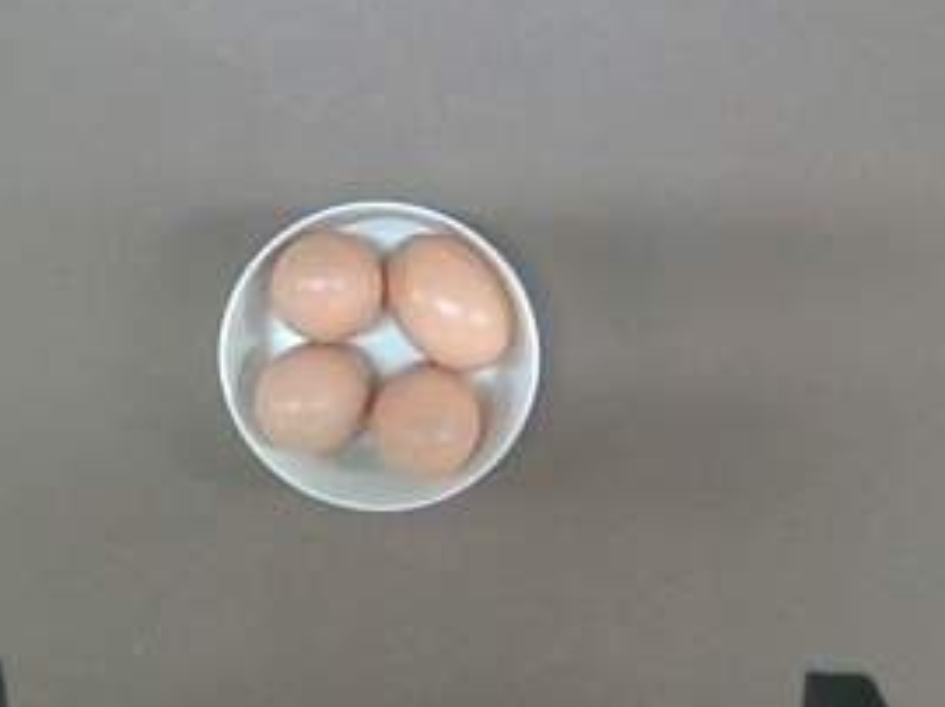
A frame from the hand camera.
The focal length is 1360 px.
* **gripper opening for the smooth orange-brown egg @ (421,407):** 4.1 cm.
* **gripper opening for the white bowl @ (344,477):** 12.0 cm.
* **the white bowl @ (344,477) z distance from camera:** 51.8 cm.
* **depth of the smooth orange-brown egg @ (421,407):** 50.9 cm.
